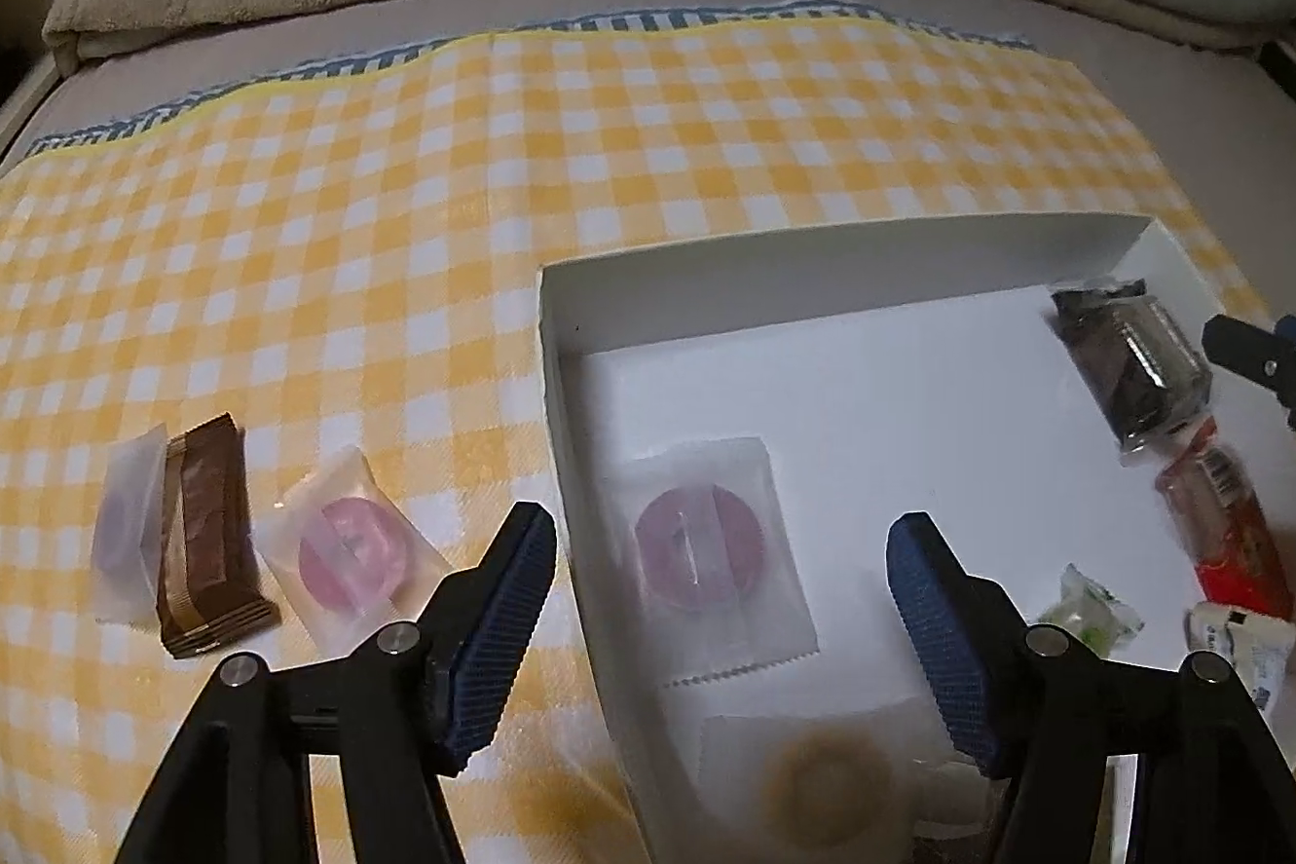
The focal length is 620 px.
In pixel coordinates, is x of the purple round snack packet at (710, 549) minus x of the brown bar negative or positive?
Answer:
positive
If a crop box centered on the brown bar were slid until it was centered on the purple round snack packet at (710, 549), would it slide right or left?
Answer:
right
